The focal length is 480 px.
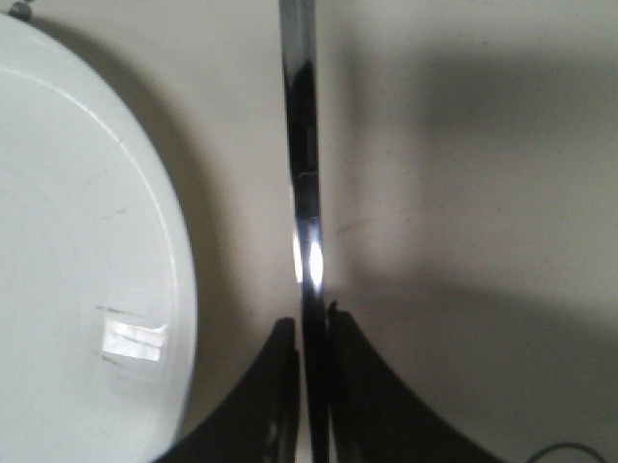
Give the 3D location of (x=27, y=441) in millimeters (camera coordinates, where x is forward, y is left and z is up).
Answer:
(148, 86, -64)

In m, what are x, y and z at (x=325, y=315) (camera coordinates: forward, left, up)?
(0.128, -0.004, -0.022)

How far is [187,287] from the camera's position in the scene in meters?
0.123

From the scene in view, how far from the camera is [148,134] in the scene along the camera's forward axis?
0.470ft

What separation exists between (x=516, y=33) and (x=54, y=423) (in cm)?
17.7

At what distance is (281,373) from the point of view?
0.302 ft

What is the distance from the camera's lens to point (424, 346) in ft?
0.444

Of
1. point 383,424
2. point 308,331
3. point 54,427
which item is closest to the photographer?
point 383,424

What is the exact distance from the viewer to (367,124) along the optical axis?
0.138 meters

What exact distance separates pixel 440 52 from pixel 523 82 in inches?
0.95

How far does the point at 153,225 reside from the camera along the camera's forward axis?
134 millimetres

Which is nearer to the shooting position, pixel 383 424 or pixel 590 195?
pixel 383 424

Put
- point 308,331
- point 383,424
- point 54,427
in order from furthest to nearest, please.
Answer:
point 54,427 → point 308,331 → point 383,424

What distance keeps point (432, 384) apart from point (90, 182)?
0.116 metres

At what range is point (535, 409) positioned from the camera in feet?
0.431

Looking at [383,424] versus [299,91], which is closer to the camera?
[383,424]

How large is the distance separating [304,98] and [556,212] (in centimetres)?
7.6

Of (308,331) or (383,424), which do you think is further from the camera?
(308,331)

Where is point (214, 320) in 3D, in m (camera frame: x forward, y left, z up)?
(0.140, 0.028, -0.026)

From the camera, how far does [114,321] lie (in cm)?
14.4

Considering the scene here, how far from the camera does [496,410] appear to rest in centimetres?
13.2

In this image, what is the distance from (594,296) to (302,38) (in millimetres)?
106

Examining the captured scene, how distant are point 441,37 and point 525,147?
0.128 ft
